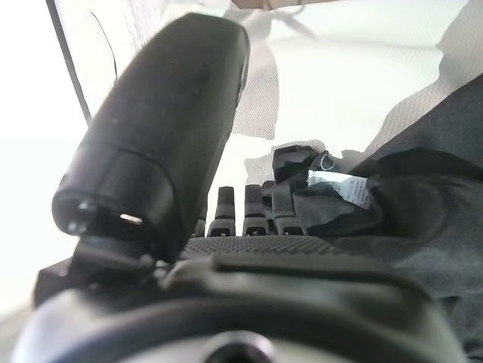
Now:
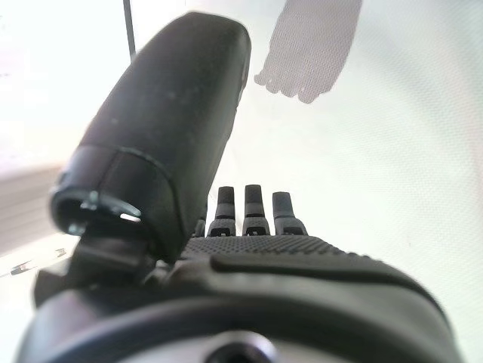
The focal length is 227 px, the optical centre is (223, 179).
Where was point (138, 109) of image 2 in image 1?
on the gripper
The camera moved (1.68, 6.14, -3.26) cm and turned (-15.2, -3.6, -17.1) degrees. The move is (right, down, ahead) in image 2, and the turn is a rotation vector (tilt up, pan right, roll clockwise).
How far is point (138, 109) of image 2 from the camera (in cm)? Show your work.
In image 1: it moves with the camera, so can't triangulate
Depth ~ 5.6 cm
